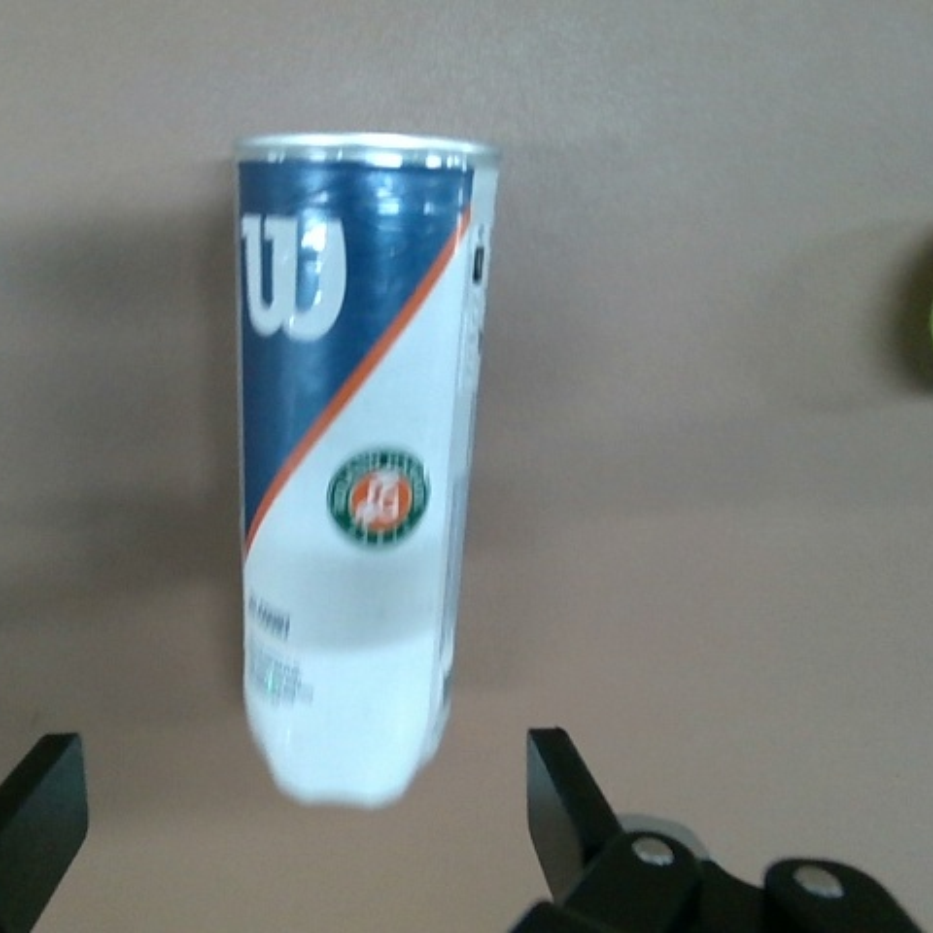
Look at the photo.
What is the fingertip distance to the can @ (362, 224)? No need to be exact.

13 centimeters

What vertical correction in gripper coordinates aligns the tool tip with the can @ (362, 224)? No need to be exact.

up by 12 centimeters

